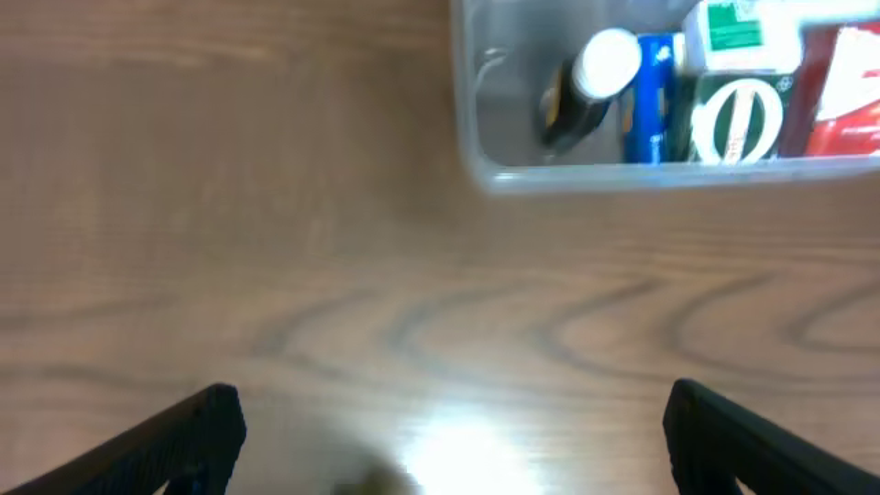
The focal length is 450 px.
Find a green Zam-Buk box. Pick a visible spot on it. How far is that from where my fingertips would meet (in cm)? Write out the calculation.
Where the fingertips would meet: at (439, 406), depth ≈ 9.5 cm
Green Zam-Buk box: at (732, 105), depth ≈ 27.2 cm
Forward = object depth - fingertip depth = 27.2 - 9.5 = 17.7 cm
Right of the fingertips ≈ 17.8 cm
Down from the fingertips ≈ -12.2 cm
Distance = √(forward² + right² + down²) = √(17.7² + 17.8² + (-12.2)²) = 27.9 cm
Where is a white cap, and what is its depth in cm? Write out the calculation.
Location: (609, 59)
Opposite edges: (584, 47), (631, 80)
Span in the image = √((631 - 584)² + (80 - 47)²) = 57 px
Physical span ≈ 3.0 cm
Distance = focal length · physical span / span in the image = 450 · 3.0 / 57 = 23.7 cm
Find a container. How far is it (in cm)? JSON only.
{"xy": [517, 36], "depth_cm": 34.8}
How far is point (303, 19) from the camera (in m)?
0.35
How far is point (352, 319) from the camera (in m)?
0.33
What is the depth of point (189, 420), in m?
0.08
